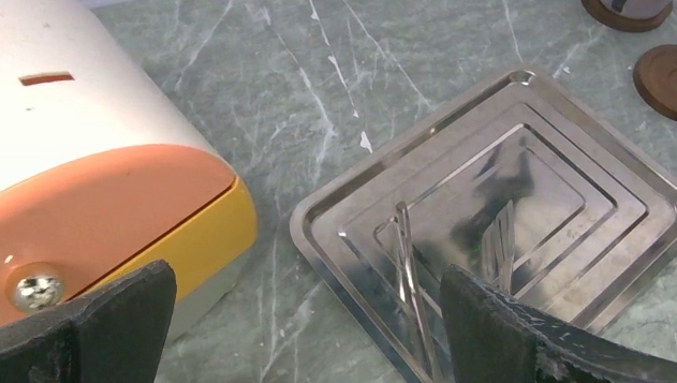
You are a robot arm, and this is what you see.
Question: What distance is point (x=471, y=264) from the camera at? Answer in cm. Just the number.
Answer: 43

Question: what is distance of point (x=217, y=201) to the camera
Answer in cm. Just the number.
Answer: 26

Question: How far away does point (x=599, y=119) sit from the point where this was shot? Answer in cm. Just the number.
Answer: 51

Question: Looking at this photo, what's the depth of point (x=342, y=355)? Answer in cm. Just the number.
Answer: 39

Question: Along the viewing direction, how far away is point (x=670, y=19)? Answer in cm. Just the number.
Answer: 60

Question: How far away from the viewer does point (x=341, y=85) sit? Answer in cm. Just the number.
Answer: 53

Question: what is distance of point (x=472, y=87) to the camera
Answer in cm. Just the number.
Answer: 54

